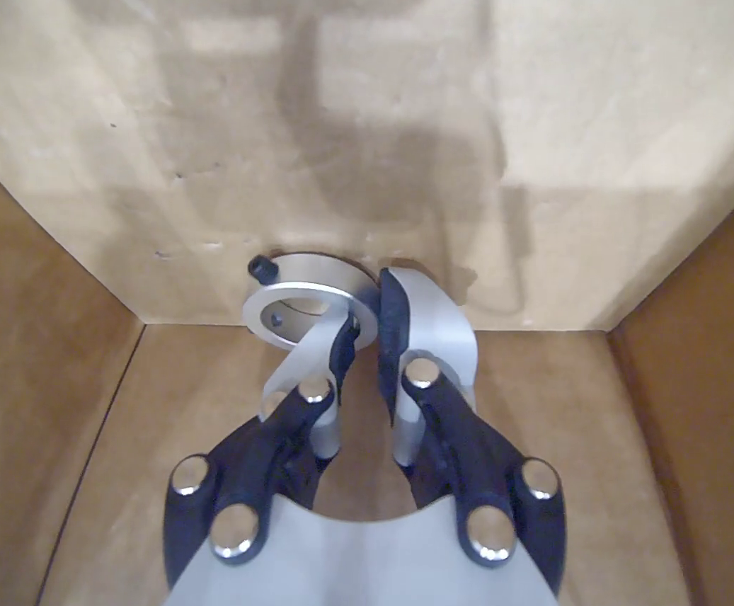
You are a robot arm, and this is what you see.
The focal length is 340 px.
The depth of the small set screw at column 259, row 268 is 109 mm.
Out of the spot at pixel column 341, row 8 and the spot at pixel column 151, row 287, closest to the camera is the spot at pixel column 341, row 8.
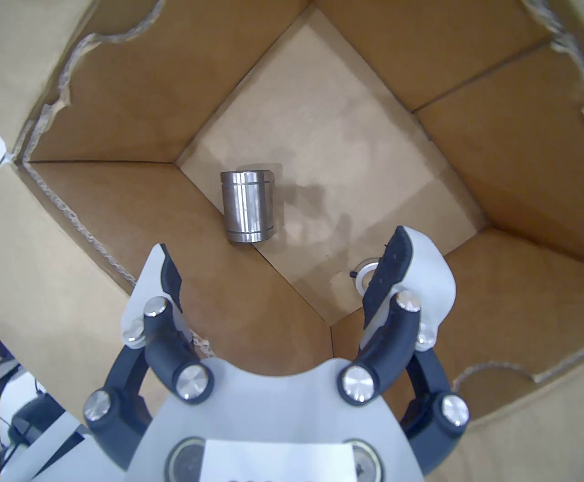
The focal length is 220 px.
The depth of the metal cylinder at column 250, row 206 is 211 mm.
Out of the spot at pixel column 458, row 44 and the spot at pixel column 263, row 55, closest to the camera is the spot at pixel column 458, row 44.
